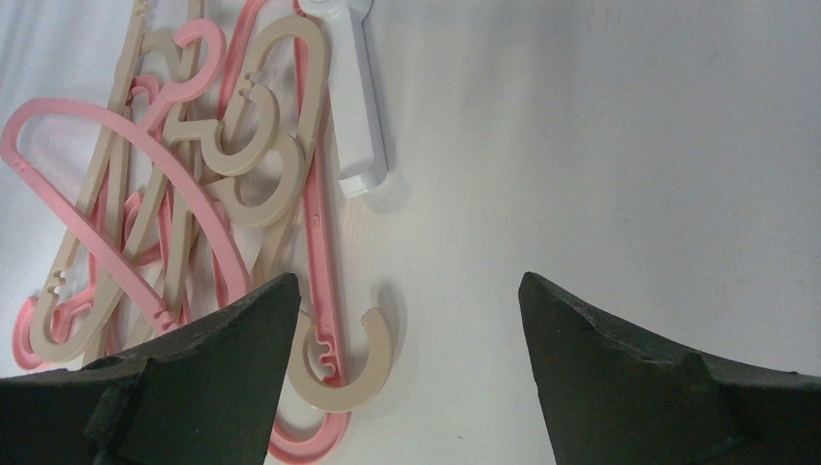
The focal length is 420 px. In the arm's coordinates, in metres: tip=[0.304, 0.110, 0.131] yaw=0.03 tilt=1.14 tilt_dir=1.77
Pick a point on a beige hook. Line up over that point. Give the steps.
Beige hook: pixel (334, 399)
Where the gripper would land: (478, 299)
Error right in the image ≈ -0.092 m
Error up in the image ≈ -0.062 m
Image right, in the arm's axes = (cos(yaw), sin(yaw)) = (cos(0.03), sin(0.03)) = (1.000, 0.030)
Image up, in the arm's axes = (-sin(yaw), cos(yaw)) = (-0.030, 1.000)
Move = error right × image right + error up × image up = -0.092 × (1.000, 0.030) + (-0.062) × (-0.030, 1.000) = (-0.090, -0.065) m
New position = tip + move = (0.304, 0.110) + (-0.090, -0.065) = (0.214, 0.045) m
Length of the move = √((-0.090)² + (-0.065)²) = 0.111 m
Lined up already (within 0.02 m)? 0.111 ≥ 0.02, so no
